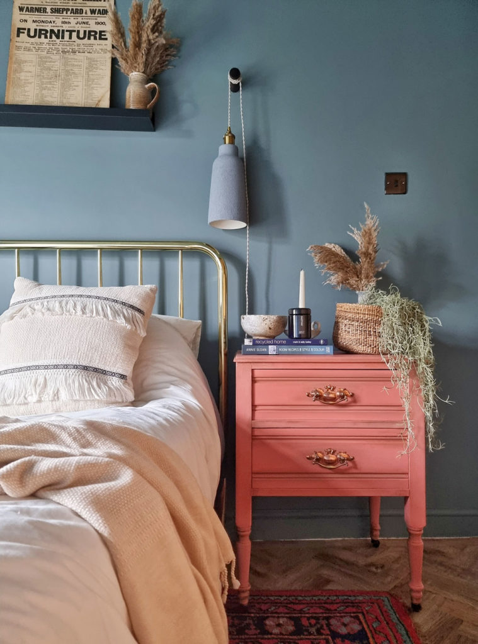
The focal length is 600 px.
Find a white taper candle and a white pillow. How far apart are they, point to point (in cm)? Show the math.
White taper candle: at (301, 290), depth ≈ 197.3 cm
White pillow: at (185, 329), depth ≈ 208.1 cm
Difference across the image ≈ 41.2 cm
Depth difference = 208.1 - 197.3 = 10.8 cm
Total distance = √(difference across the image² + depth difference²) = √(41.2² + 10.8²) = 42.6 cm
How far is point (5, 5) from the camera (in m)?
2.284
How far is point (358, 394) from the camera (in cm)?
181.4
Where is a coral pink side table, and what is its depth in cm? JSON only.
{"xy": [325, 443], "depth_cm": 180.6}
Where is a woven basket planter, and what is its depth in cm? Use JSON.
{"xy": [357, 327], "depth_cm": 189.0}
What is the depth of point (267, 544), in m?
2.157
